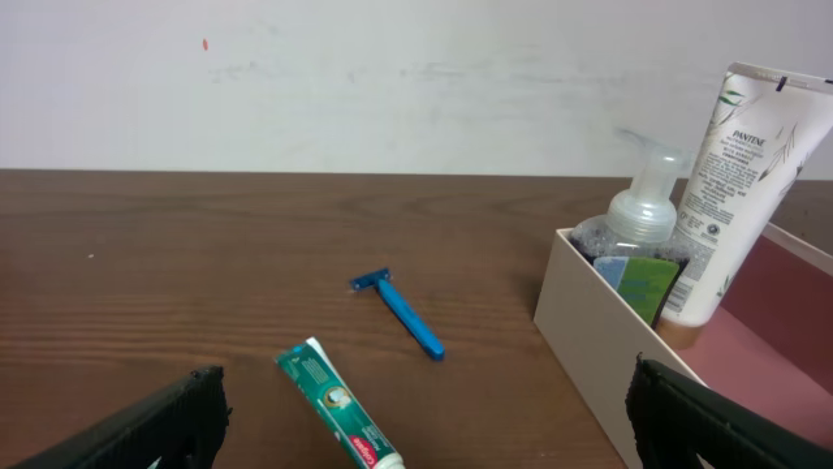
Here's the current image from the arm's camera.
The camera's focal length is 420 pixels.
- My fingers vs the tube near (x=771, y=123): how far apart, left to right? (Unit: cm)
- right: 21.6 cm
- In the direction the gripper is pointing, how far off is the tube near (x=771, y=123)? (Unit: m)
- 0.190 m
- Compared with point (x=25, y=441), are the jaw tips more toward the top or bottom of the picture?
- top
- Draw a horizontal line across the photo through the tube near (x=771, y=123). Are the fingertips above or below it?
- below
